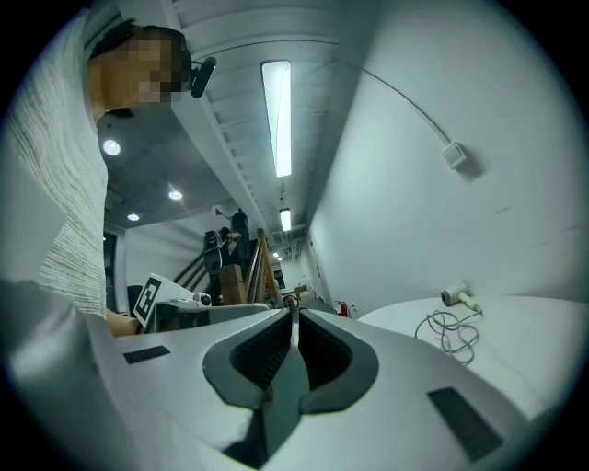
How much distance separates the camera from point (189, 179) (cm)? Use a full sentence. Along the camera's viewing axis, point (189, 179) is 191.6 cm out.
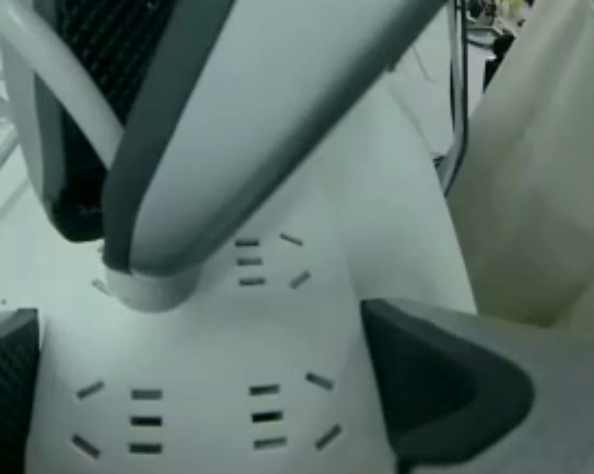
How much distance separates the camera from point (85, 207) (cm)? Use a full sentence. Along the camera's viewing axis, point (85, 207) is 8.1 cm out.
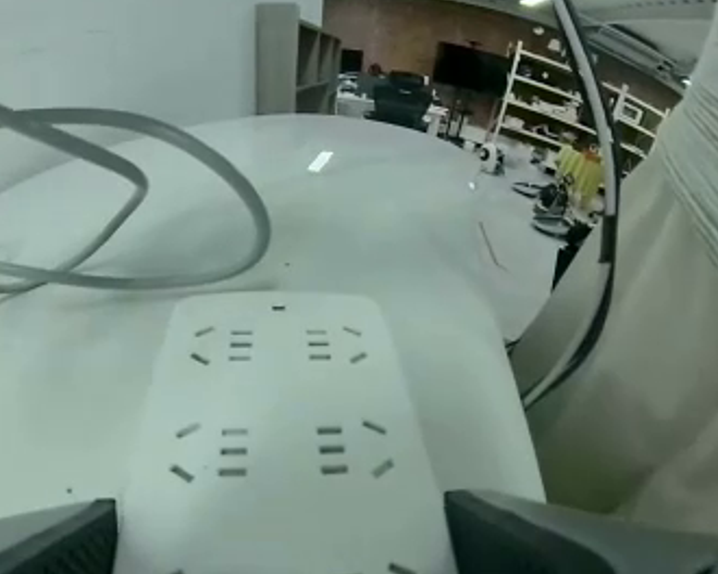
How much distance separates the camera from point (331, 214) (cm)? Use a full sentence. Along the camera's viewing axis, point (331, 214) is 26.0 cm out.
